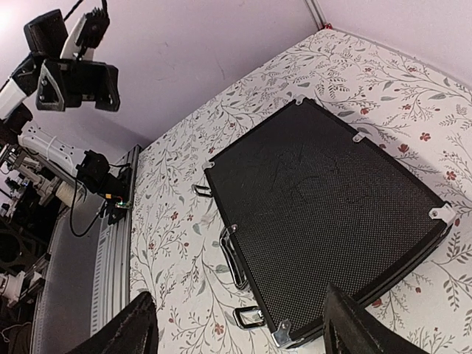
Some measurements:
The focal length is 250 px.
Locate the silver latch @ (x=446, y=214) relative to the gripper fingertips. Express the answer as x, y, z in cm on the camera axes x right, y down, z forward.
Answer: 19.1, -1.7, 8.0
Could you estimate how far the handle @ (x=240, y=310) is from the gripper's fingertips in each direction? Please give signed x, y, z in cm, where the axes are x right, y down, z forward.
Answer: 0.2, 11.9, 19.6
